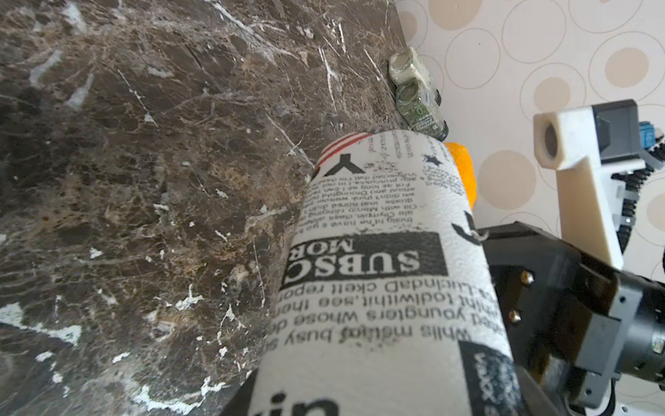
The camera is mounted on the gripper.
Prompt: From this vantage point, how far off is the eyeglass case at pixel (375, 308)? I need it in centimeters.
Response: 8 centimeters or so.

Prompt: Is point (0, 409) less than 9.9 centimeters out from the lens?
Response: Nope.

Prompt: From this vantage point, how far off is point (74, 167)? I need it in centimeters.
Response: Maybe 20 centimeters.

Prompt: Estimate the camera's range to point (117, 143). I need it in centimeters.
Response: Somewhere near 21 centimeters.

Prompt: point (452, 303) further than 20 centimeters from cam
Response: Nope.

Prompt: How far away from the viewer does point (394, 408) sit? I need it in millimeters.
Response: Close to 68 millimeters.

